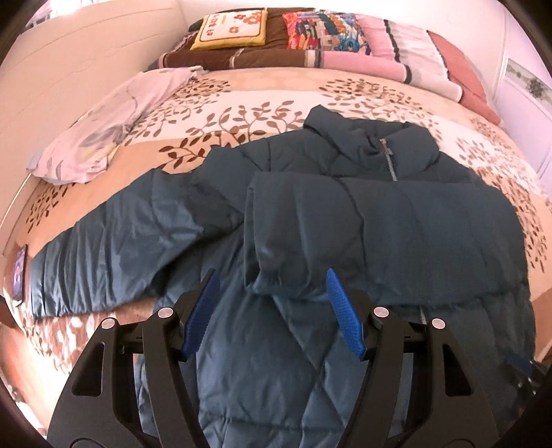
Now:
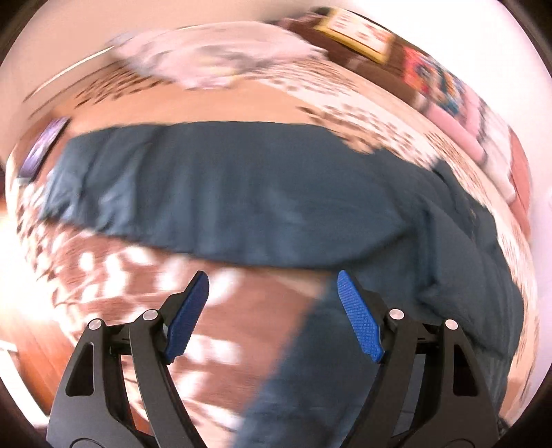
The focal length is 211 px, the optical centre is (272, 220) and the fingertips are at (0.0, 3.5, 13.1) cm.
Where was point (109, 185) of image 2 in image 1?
[53, 285]
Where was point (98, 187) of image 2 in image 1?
[49, 290]
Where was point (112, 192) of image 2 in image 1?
[55, 289]
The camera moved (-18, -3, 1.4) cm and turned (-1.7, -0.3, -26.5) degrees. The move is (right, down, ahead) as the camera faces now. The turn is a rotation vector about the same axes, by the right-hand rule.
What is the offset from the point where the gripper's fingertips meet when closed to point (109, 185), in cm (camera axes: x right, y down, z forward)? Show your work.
In image 1: (53, 285)
Lens distortion: too large to triangulate
Depth by eye ≈ 15.7 cm
Right of the camera ≈ -15.8 cm
Down from the camera ≈ -3.4 cm
From the fingertips = (right, down, depth) - fingertips = (-15.8, -3.4, 15.7) - (0.0, 3.5, 13.1) = (-15.8, -6.9, 2.6) cm
Between the fingers? no
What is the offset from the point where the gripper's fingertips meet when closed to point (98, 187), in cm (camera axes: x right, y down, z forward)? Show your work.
In image 1: (49, 290)
Lens distortion: too large to triangulate
Depth by eye ≈ 15.4 cm
Right of the camera ≈ -17.3 cm
Down from the camera ≈ -3.3 cm
From the fingertips = (right, down, depth) - fingertips = (-17.3, -3.3, 15.4) - (0.0, 3.5, 13.1) = (-17.3, -6.8, 2.3) cm
Between the fingers? no
